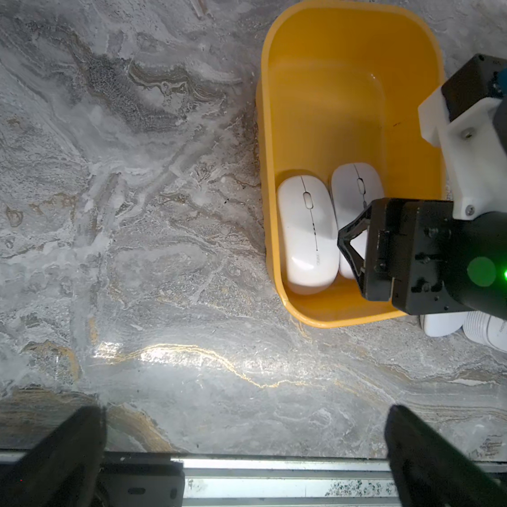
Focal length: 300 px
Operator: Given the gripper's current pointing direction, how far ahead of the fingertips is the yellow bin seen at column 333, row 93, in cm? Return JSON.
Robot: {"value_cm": 28.2}
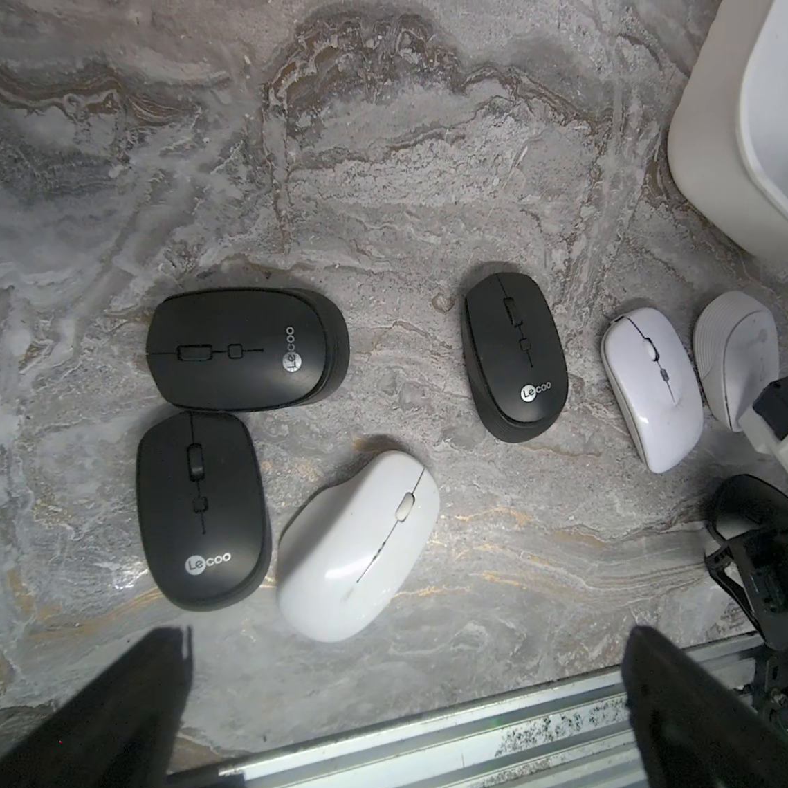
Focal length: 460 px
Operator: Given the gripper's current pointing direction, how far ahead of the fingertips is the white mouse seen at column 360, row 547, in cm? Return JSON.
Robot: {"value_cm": 12.5}
